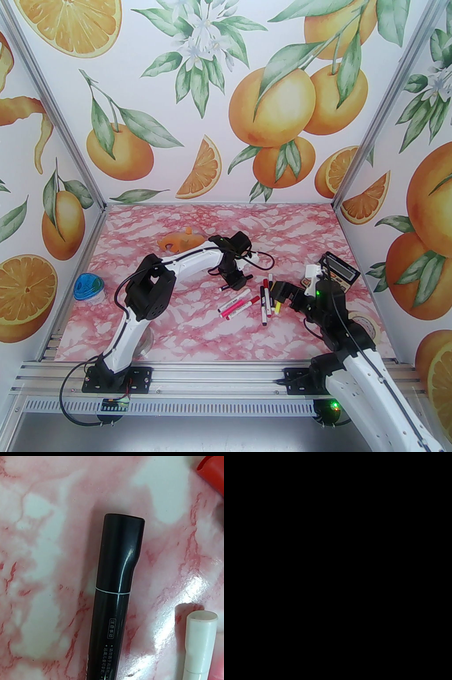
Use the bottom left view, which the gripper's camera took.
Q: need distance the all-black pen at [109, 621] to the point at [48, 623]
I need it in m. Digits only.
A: 0.032
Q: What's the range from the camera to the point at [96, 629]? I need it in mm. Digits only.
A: 91
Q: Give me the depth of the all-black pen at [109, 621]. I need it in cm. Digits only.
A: 8.9
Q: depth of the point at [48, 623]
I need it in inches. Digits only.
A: 3.9
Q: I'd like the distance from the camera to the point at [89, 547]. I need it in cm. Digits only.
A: 9.7
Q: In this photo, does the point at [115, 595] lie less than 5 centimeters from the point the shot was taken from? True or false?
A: False.
